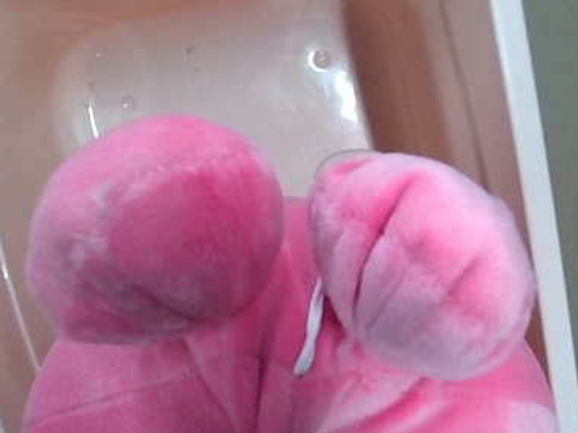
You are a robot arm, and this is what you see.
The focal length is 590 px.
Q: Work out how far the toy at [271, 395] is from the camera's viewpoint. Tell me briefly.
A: The depth of the toy at [271, 395] is 5.7 inches.
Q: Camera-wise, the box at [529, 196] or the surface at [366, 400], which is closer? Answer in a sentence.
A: Between the box at [529, 196] and the surface at [366, 400], the one that comes first in depth is the surface at [366, 400].
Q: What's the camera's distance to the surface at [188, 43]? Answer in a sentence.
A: The range from the camera to the surface at [188, 43] is 13.5 inches.
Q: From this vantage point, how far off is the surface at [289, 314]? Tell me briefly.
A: The depth at the surface at [289, 314] is 6.2 inches.
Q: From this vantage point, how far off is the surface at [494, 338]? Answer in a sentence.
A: The surface at [494, 338] has a depth from the camera of 5.7 inches.
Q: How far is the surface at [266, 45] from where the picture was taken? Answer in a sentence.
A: The surface at [266, 45] appears at a camera distance of 13.6 inches.
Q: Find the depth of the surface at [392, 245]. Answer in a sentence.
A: Looking through the camera, the surface at [392, 245] is about 5.9 inches away.
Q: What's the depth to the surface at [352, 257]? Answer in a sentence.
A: From the look of it, the surface at [352, 257] is 5.9 inches from the camera.
